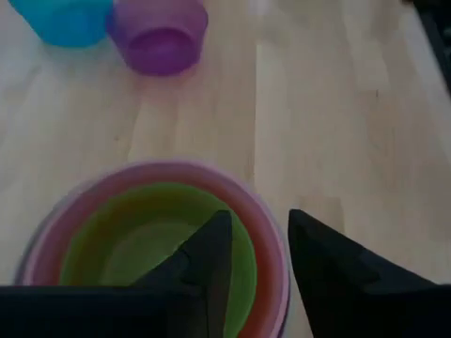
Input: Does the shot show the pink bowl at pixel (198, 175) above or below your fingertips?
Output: above
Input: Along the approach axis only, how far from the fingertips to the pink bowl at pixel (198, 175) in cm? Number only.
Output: 10.3
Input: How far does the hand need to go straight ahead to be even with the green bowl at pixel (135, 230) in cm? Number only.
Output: 9.9
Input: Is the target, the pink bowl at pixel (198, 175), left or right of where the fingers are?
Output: left
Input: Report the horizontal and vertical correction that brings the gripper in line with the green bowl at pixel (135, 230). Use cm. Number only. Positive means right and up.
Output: (-8.4, -6.2)
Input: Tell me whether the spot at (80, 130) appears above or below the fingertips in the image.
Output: above
